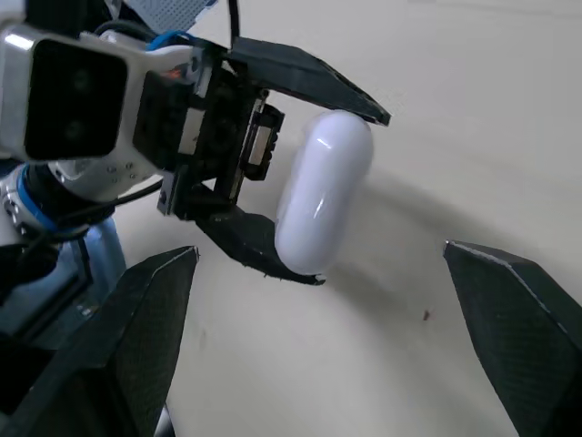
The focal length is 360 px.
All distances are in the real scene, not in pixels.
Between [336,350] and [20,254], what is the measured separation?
0.257 m

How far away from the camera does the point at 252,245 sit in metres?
0.144

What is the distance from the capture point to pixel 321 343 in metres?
0.210

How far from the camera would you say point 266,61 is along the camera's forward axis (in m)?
0.133

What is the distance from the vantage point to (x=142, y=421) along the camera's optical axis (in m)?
0.064

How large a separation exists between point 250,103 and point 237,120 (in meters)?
0.010

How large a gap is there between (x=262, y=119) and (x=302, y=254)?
0.085 meters

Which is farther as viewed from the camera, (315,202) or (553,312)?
(315,202)

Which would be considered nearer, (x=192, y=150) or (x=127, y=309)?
(x=127, y=309)

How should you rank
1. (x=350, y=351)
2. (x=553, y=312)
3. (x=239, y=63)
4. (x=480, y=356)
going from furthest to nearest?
(x=350, y=351), (x=239, y=63), (x=480, y=356), (x=553, y=312)

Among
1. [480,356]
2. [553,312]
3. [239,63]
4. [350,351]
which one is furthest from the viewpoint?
[350,351]

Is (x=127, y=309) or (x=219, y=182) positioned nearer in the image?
(x=127, y=309)

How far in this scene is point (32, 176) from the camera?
253mm

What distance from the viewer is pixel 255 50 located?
0.138 meters

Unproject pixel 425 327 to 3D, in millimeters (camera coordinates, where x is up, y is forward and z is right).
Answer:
(-56, 185, 69)

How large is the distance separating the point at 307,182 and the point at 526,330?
6.1cm

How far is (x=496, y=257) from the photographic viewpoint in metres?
0.079

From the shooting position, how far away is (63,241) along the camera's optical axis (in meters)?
0.292

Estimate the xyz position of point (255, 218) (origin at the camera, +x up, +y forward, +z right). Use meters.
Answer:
(0.000, 0.165, -0.017)

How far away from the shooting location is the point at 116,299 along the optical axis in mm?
68

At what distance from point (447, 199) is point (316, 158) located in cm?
15.2

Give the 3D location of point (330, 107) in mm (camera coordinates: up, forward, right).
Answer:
(37, 120, 13)

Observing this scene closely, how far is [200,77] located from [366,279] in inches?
5.74
